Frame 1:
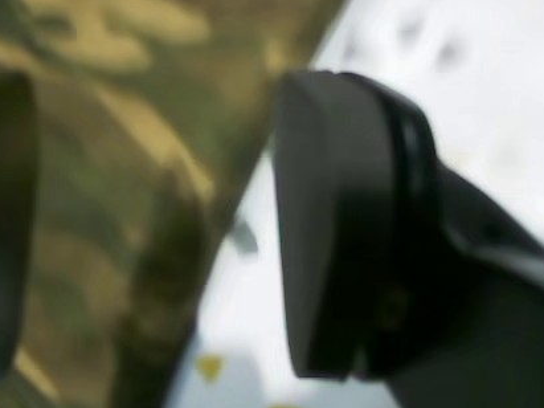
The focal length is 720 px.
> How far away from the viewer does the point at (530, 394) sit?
Close to 75 mm.
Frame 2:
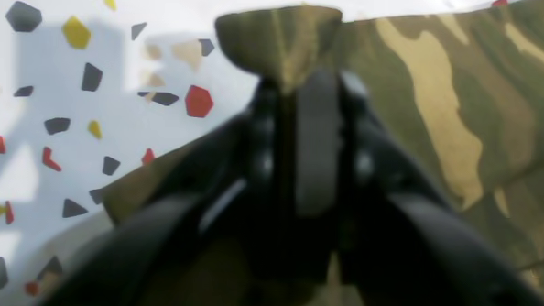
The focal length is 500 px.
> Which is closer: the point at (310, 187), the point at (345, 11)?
The point at (310, 187), it seems.
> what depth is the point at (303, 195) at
The point at (303, 195) sits about 97 mm away.
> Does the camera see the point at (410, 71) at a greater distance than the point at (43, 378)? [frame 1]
No.
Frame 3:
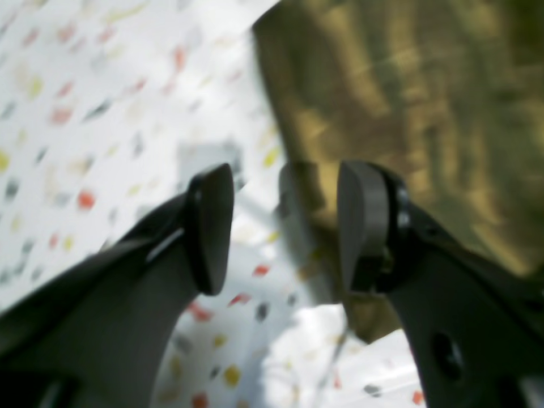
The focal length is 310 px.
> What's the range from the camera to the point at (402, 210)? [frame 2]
That's 77 mm.
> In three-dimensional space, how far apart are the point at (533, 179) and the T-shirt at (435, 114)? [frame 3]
About 69 mm.
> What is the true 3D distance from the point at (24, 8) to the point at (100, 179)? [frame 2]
Looks like 83 mm.
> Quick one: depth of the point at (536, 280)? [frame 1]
Close to 75 mm.
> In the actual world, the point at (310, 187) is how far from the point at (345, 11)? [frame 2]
Looks like 151 mm.
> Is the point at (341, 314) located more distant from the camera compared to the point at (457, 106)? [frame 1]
No.
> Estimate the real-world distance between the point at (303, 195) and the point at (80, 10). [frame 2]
Estimated: 174 mm.
